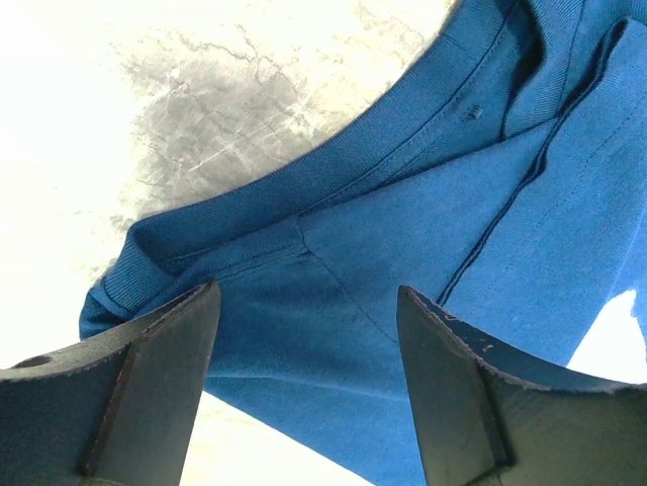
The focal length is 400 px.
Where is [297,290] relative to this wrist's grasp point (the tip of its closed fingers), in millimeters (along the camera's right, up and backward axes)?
(-4, 0, -12)

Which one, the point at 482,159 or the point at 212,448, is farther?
the point at 212,448

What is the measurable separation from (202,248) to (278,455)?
0.131 meters

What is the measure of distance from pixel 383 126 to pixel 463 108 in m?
0.031

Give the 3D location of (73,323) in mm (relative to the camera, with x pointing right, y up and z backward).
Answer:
(-94, -29, -148)

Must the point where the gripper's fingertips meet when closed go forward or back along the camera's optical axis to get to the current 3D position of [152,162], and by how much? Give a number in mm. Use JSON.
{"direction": "back", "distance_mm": 20}

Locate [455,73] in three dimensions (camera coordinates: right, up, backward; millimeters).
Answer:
(47, 60, -138)

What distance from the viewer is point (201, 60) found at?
0.390 ft

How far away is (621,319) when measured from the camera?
0.750ft

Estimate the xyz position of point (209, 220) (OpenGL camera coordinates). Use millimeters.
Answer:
(-40, 9, -141)

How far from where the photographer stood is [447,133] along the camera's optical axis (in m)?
0.147

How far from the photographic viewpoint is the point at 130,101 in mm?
119

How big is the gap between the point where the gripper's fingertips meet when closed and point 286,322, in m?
0.024

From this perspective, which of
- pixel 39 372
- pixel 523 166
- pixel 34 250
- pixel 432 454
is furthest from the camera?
pixel 523 166

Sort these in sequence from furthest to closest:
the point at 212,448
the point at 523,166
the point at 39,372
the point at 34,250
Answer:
1. the point at 212,448
2. the point at 523,166
3. the point at 34,250
4. the point at 39,372

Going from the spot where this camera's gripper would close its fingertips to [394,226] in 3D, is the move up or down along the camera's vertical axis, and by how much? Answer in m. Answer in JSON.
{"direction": "up", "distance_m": 0.025}

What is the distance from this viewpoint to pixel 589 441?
4.7 cm

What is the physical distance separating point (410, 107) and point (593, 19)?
72 millimetres

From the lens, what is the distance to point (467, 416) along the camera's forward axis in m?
0.077

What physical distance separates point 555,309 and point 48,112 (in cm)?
21.8

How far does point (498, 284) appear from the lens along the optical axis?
0.182 meters

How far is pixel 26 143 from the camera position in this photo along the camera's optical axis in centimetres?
11.8

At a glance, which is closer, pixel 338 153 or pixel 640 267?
pixel 338 153

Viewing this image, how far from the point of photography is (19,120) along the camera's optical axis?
0.115 meters

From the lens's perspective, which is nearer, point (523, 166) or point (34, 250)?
point (34, 250)

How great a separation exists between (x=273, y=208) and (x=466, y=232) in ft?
0.269
